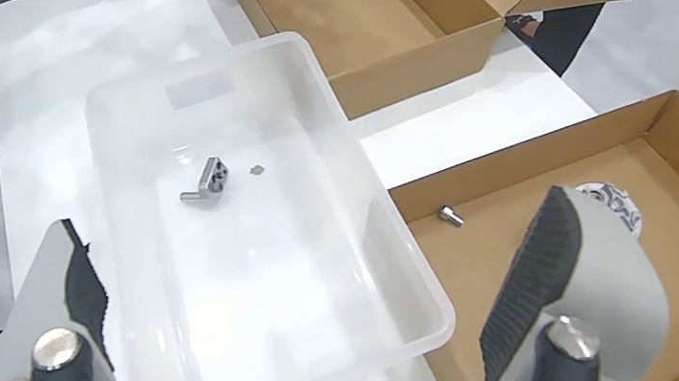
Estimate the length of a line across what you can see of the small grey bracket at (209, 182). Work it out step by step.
Real span ~ 4.4 cm
Endpoints: (194, 202), (224, 164)
Span in pixels = sqrt((224 - 194)**2 + (202 - 164)**2) = 48 px
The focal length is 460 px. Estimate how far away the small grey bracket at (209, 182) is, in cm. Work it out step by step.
Distance from the camera = focal length * real span / span in pixels = 460 * 4.4 / 48 = 42.2 cm
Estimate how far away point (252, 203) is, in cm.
43.0
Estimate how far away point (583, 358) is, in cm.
7.3
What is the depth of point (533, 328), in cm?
8.1
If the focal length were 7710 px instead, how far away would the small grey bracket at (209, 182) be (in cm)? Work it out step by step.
Distance from the camera = focal length * real span / span in pixels = 7710 * 4.4 / 48 = 706.8 cm
